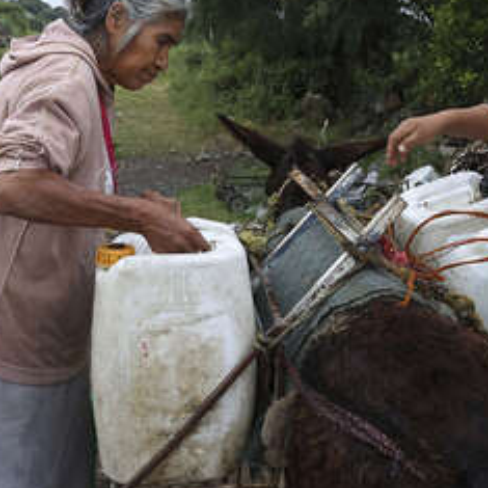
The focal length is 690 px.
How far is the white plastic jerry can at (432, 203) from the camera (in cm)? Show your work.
Edge pixels: (394, 226), (481, 175)
Physical span ~ 29.5 cm
Apparent span = sqrt((481 - 394)**2 + (226 - 175)**2) = 101 px
Depth = focal length * physical span / apparent span = 690 * 29.5 / 101 = 201.5 cm
